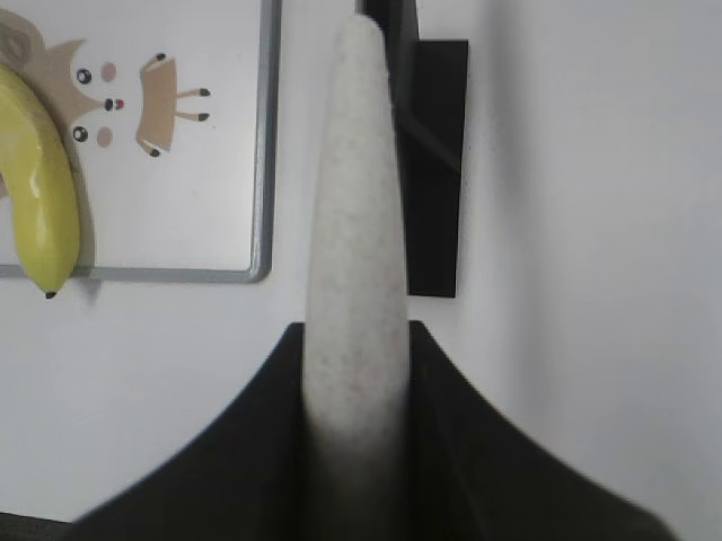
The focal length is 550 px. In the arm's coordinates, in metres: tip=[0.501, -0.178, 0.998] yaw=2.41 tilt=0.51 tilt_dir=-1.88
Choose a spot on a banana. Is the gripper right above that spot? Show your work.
Banana: pixel (45, 192)
Going straight down, the gripper lands at: (357, 366)
Offset right in the image: about -0.226 m
Offset up in the image: about 0.067 m
Image right, in the arm's axes = (cos(yaw), sin(yaw)) = (cos(2.41), sin(2.41)) = (-0.744, 0.668)
Image up, in the arm's axes = (-sin(yaw), cos(yaw)) = (-0.668, -0.744)
Move = offset right * image right + offset up * image up = -0.226 * (-0.744, 0.668) + 0.067 * (-0.668, -0.744) = (0.123, -0.201) m
Goal = tip + move = (0.501, -0.178) + (0.123, -0.201) = (0.624, -0.379) m
Distance to move = sqrt(0.123^2 + (-0.201)^2) = 0.236 m
Lined up (within 0.02 m)? 0.236 >= 0.02, so no
